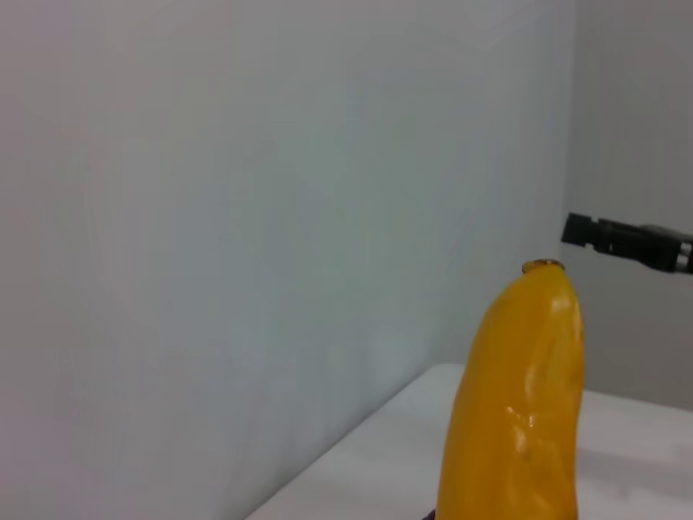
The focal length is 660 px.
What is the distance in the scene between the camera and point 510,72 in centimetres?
85.9

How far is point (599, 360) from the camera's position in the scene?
3.625 ft

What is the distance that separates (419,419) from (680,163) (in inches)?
22.45

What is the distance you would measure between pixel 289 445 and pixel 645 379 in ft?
2.36

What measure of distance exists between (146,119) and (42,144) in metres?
0.07

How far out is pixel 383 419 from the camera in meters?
0.68

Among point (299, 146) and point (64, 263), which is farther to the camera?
point (299, 146)

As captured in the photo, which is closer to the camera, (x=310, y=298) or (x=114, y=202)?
(x=114, y=202)

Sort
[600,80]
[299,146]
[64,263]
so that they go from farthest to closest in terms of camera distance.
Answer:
[600,80], [299,146], [64,263]

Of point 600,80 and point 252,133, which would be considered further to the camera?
point 600,80

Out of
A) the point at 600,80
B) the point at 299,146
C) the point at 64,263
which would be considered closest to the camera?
the point at 64,263

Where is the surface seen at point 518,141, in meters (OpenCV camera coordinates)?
(0.246, -0.167, 0.912)

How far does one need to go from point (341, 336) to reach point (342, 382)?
0.05m

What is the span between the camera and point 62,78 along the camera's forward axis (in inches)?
14.40

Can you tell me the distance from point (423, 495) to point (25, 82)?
1.396 ft

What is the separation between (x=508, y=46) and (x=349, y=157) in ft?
1.20

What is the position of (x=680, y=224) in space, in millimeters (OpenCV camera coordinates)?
(493, -55, 963)

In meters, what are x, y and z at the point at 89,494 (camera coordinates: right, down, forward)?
(-0.156, 0.145, 0.416)

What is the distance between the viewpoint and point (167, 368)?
454 mm

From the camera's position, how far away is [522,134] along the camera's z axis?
3.016 feet

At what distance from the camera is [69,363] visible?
392 mm

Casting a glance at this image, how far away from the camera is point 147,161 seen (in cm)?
41.8

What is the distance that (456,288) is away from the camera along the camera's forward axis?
820 millimetres
